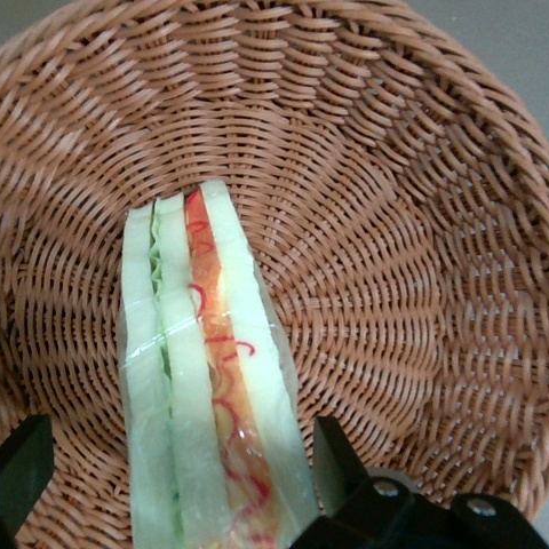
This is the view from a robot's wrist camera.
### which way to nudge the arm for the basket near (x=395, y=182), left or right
Right

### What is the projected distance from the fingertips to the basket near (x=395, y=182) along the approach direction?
6.9 cm

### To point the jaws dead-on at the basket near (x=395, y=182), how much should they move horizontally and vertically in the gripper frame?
Right: 9.9 cm, up: 9.0 cm

